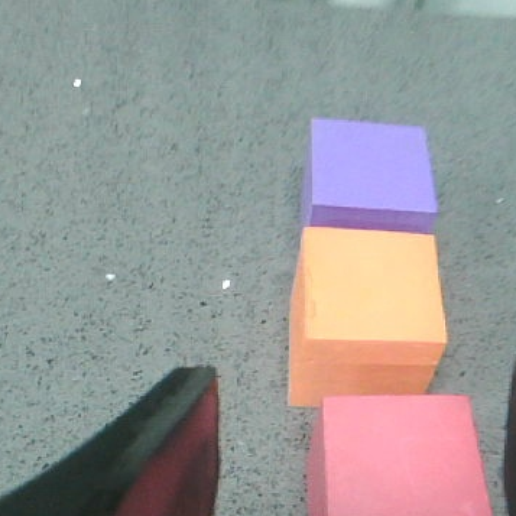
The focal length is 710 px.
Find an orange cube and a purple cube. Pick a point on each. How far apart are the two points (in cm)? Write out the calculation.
Orange cube: pixel (367, 327), depth ≈ 29.0 cm
Purple cube: pixel (367, 171), depth ≈ 34.8 cm
Offset in the image plane ≈ 7.0 cm
Depth offset = 34.8 - 29.0 = 5.8 cm
Total distance = √(offset in the image plane² + depth offset²) = √(7.0² + 5.8²) = 9.1 cm
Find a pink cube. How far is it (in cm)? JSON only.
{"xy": [399, 510], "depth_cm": 24.3}
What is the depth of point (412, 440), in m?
0.261
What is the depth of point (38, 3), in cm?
48.7
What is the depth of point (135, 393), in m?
0.320
